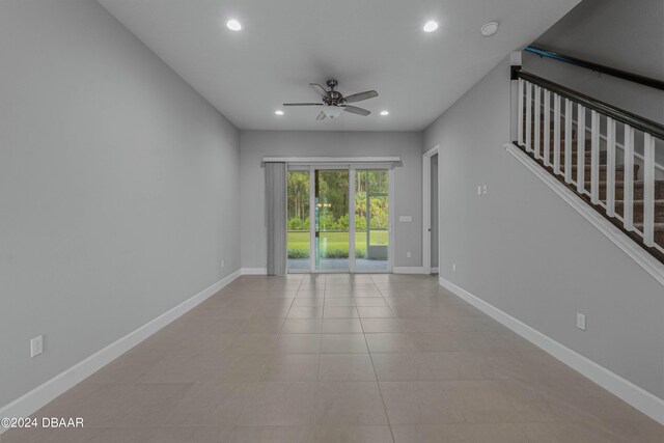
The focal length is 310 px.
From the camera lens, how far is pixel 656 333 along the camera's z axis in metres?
1.86

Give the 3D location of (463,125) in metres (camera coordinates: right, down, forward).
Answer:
(1.95, -1.43, 4.56)

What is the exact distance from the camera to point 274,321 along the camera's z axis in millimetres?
3639

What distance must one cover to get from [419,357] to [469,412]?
2.47 ft

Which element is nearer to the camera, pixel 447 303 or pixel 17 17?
pixel 17 17

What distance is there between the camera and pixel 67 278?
2.23m

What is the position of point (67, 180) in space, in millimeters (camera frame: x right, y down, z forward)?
(-1908, -300, 2219)

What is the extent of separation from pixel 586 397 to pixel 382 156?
16.9 feet

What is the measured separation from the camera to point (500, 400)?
2047 mm

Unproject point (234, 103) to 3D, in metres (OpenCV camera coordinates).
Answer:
(-1.53, -1.86, 4.84)

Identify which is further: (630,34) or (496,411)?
(630,34)

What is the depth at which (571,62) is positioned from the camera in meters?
3.70

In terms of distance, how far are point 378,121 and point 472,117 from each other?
1926 mm

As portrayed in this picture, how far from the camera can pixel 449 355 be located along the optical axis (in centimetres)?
272

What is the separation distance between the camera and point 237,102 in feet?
15.7

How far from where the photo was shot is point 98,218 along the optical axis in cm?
251

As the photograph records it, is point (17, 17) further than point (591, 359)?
No

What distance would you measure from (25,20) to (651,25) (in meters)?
5.25

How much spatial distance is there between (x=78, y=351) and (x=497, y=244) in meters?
4.13

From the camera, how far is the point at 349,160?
6.42 meters

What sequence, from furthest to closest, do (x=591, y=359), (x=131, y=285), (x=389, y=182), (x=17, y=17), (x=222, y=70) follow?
1. (x=389, y=182)
2. (x=222, y=70)
3. (x=131, y=285)
4. (x=591, y=359)
5. (x=17, y=17)

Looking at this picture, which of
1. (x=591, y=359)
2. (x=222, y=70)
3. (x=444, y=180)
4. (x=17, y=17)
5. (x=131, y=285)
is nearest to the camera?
(x=17, y=17)

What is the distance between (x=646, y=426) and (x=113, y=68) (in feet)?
15.1
